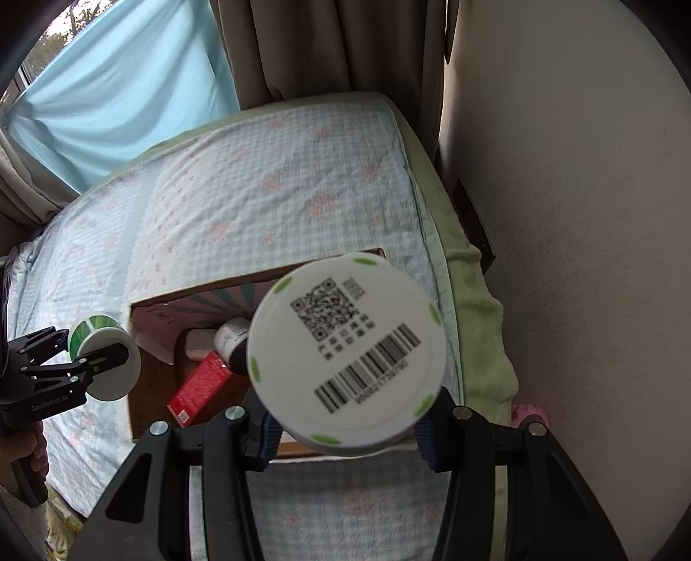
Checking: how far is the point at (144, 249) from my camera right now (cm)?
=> approx. 40.9 centimeters
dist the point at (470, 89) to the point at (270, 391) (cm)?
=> approx. 66.4 centimeters
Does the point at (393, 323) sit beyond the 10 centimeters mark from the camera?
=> no
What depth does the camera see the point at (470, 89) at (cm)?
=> approx. 40.7 centimeters
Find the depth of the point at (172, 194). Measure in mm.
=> approx. 451 millimeters
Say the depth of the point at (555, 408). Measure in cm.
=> approx. 31.0 centimeters
